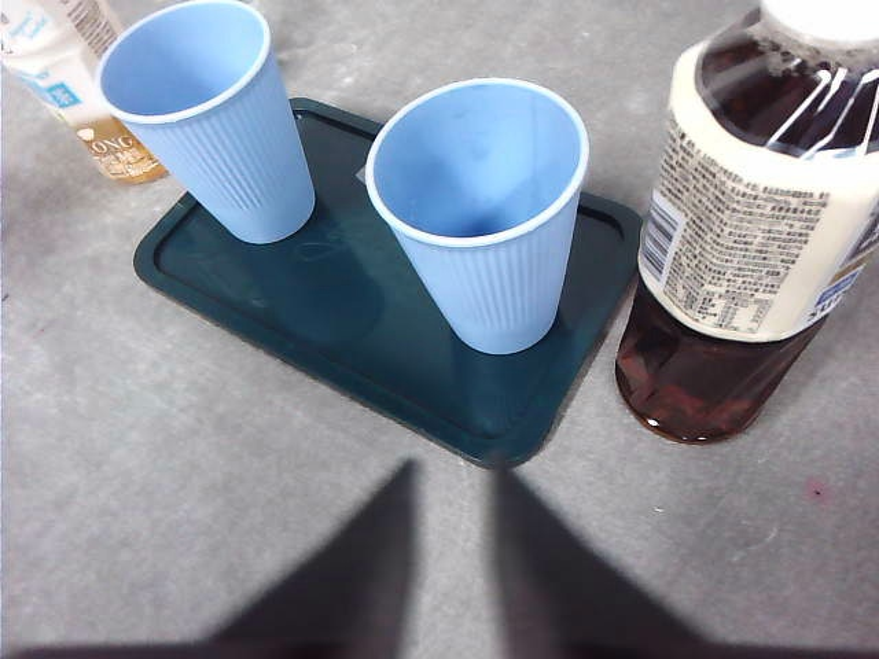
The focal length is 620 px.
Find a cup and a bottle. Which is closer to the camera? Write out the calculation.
Cup: pixel (190, 76), depth ≈ 32.7 cm
Bottle: pixel (761, 229), depth ≈ 15.1 cm
Comparison: 15.1 < 32.7
Closer: bottle
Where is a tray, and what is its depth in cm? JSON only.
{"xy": [331, 298], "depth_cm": 34.0}
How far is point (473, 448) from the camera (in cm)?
28.5
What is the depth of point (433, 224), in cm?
28.9
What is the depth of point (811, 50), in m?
0.133
